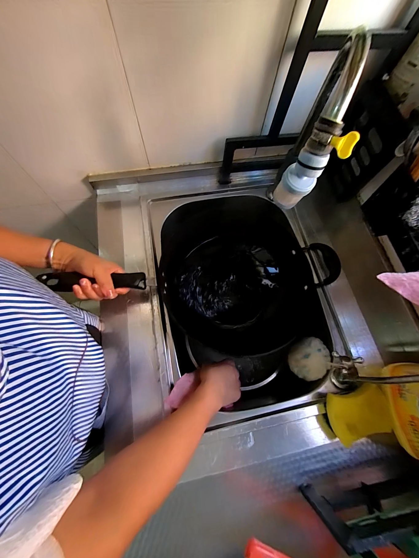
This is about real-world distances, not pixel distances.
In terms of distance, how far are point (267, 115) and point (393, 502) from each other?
667 millimetres

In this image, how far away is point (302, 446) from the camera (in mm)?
380

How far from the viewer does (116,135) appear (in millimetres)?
424

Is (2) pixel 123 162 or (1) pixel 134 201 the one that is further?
(1) pixel 134 201

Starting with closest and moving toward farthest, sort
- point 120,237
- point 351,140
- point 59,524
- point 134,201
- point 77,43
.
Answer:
point 59,524, point 351,140, point 77,43, point 134,201, point 120,237

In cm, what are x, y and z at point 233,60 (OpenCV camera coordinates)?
(3.9, -34.9, 35.4)

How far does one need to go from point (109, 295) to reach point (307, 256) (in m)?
0.422

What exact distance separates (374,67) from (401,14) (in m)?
0.059

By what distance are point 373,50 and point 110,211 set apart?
23.49 inches

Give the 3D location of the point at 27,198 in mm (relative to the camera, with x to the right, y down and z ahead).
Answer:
(-422, -188, 515)

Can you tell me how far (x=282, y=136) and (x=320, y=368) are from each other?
18.55 inches

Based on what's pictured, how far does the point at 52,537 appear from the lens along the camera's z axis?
17.3 centimetres

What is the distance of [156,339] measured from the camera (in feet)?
1.389

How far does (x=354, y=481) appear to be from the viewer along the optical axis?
368 mm

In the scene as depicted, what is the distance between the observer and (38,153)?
1.413 feet

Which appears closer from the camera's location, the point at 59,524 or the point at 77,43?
the point at 59,524

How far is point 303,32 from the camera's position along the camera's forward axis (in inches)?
12.62

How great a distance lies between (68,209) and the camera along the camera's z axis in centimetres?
58.0

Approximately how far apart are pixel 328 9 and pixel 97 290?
534 millimetres

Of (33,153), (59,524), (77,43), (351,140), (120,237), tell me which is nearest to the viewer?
(59,524)

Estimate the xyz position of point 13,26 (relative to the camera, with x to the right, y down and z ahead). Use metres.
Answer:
(-0.245, -0.317, 0.278)

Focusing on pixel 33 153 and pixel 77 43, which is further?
pixel 33 153

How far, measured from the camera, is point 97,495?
22.6 centimetres
